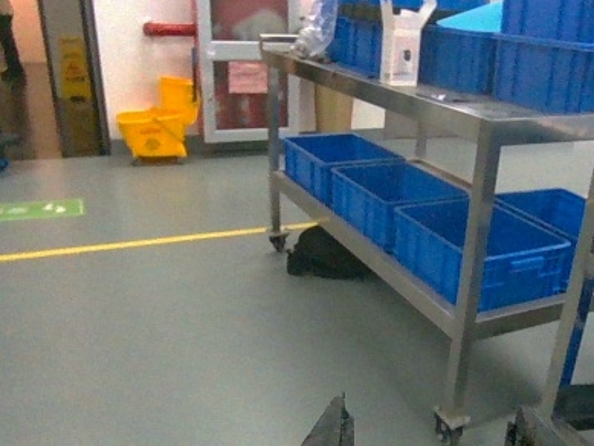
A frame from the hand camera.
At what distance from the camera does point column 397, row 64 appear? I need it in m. Approximately 1.85 m
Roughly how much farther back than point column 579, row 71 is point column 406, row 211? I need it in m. Approximately 0.45 m
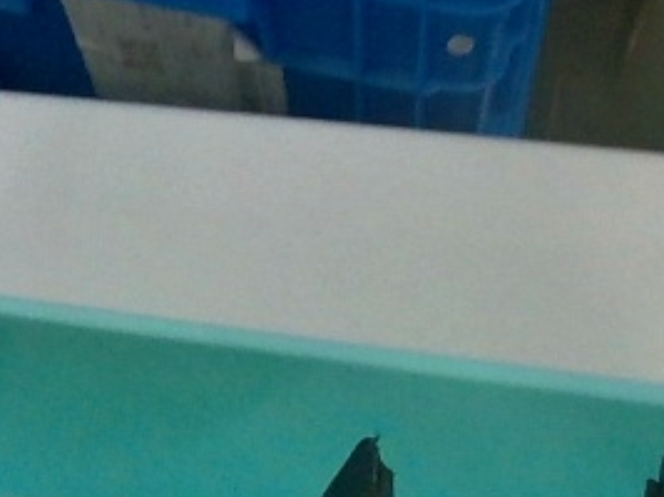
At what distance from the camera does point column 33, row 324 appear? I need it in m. Approximately 0.20 m
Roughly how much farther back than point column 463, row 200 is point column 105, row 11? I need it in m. Approximately 0.08 m
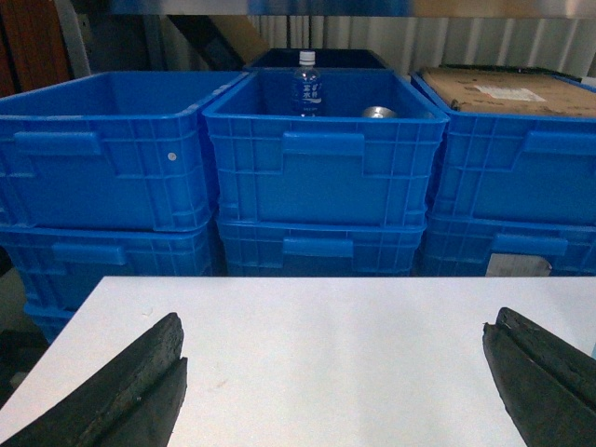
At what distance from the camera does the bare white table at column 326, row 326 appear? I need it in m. Approximately 0.45 m
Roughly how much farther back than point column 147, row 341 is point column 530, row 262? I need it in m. Approximately 0.51 m
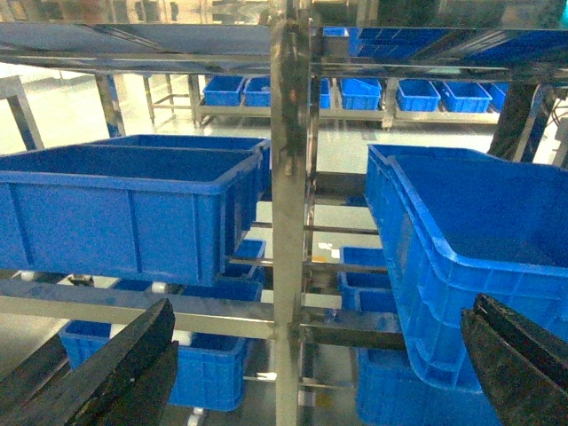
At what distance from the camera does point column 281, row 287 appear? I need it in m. Approximately 0.47 m
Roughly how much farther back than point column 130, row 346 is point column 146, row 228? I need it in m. Approximately 0.46 m
